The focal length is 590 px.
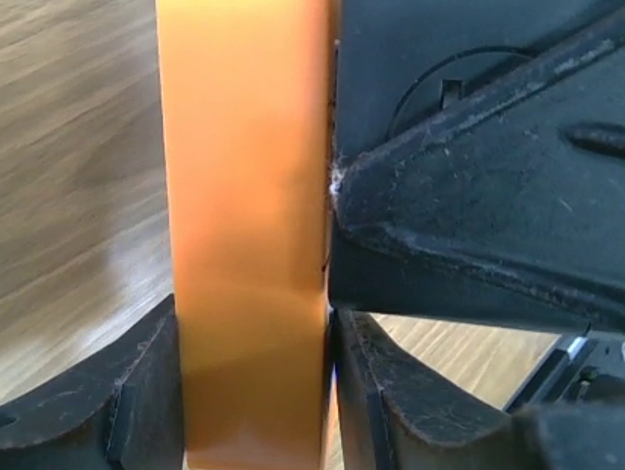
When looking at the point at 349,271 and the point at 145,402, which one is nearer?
the point at 145,402

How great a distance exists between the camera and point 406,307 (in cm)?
10.2

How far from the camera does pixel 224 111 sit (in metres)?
0.11

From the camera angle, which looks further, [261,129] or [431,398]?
[261,129]

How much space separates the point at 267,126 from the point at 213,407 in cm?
5.1

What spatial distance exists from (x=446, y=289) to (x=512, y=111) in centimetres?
3.1

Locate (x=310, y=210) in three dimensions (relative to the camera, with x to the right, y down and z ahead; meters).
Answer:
(-0.001, -0.004, 0.110)

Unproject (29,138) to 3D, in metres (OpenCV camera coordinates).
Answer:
(-0.090, -0.031, 0.183)

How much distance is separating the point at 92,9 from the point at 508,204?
0.17 meters

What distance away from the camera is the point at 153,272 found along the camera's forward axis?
0.21 meters

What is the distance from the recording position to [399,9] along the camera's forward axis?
91mm

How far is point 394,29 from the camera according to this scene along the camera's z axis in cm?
9.1

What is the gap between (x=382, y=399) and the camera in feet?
0.27

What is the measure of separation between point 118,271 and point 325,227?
11.8 centimetres

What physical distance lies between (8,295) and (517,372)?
32.4 centimetres

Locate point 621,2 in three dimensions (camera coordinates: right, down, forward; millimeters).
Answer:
(43, -32, 84)

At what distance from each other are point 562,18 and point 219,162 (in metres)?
0.06

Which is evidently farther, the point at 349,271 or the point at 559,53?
the point at 349,271

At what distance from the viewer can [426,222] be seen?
8.7 centimetres

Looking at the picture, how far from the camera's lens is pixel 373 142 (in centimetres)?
9.6

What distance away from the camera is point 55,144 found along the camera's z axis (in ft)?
0.62
